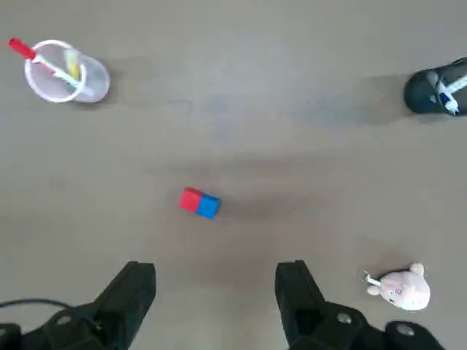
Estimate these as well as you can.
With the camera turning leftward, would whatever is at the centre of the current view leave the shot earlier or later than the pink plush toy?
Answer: later
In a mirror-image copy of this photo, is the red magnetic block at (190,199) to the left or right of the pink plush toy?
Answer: right
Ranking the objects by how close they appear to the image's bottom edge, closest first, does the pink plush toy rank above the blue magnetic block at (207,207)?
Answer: yes
